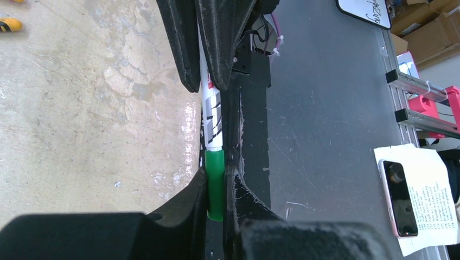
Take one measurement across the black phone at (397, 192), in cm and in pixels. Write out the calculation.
Real size ≈ 15.1 cm
Opposite edges: (390, 161), (407, 236)
Size in the image = √((407 - 390)² + (236 - 161)²) = 77 px
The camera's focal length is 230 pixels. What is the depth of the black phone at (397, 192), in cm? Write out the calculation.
Distance = focal length · real size / size in the image = 230 · 15.1 / 77 = 45.1 cm
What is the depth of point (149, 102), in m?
0.312
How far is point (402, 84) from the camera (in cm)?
63.8
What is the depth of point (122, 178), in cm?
27.1
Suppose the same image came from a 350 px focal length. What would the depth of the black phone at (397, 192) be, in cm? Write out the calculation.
Distance = focal length · real size / size in the image = 350 · 15.1 / 77 = 68.6 cm
